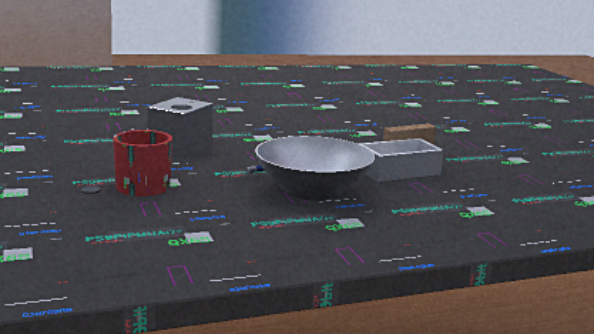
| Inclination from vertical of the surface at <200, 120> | 0° |
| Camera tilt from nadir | 72° |
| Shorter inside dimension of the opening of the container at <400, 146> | 52 mm |
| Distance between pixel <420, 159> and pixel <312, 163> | 158 mm |
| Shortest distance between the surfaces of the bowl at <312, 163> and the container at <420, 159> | 28 mm |
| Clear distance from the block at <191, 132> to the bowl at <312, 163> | 135 mm |
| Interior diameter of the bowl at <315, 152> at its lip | 154 mm |
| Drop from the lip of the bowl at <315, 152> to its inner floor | 47 mm |
